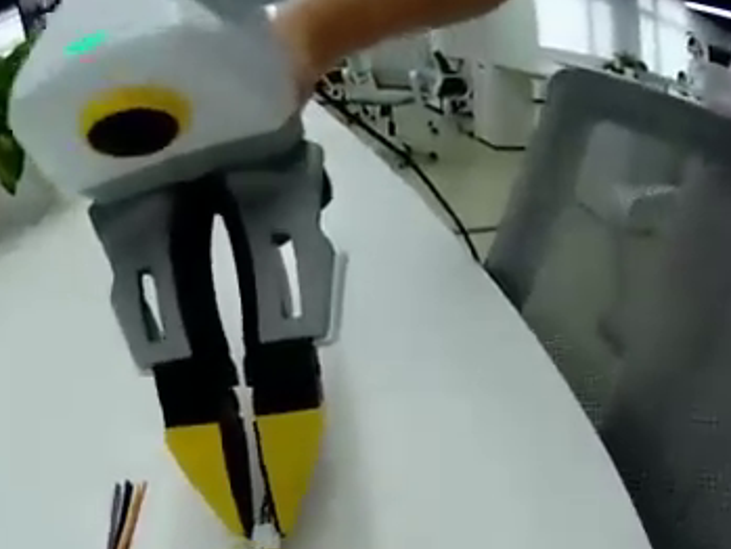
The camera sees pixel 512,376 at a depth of 24.5 cm.
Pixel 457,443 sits 20.6 cm from the camera.
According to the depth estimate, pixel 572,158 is 28.5 cm from the camera.
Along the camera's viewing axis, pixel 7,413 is 20.9 cm out.
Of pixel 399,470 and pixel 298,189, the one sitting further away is pixel 399,470.
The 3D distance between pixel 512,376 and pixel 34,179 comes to 67.8 cm.
